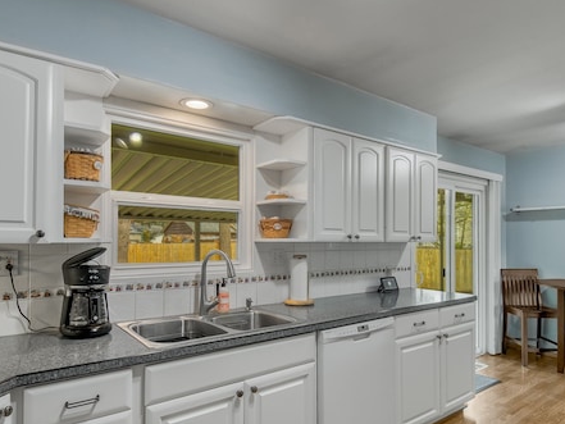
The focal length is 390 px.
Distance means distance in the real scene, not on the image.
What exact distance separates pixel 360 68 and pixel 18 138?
6.61 feet

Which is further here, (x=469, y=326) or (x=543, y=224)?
(x=543, y=224)

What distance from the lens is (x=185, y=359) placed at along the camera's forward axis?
159 cm

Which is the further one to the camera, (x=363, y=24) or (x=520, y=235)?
(x=520, y=235)

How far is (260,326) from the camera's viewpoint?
2332 mm

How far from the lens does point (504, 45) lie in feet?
7.56

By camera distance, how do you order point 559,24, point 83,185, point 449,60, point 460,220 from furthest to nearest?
point 460,220 > point 449,60 > point 559,24 > point 83,185

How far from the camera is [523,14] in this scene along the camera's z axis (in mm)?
1989

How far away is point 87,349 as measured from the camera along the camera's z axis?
1548 mm

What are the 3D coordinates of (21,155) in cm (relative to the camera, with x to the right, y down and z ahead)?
(-101, -21, 155)

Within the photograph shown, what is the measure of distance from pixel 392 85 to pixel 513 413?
269cm

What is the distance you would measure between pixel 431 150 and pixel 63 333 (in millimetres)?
3123

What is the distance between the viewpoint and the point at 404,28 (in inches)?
85.1

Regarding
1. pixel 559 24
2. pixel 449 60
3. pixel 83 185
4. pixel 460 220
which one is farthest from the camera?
pixel 460 220

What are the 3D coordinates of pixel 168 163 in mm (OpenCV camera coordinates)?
(-677, -287, 2368)

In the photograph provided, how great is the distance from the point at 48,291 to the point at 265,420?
47.0 inches

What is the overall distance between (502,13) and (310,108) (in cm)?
119

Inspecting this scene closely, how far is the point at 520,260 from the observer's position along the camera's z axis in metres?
4.74

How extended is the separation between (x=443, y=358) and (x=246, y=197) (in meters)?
1.78

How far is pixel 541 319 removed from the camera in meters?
4.39

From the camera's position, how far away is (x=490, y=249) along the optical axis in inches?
180

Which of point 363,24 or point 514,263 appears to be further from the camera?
point 514,263

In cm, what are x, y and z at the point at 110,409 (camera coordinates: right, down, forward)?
(-63, 73, 143)
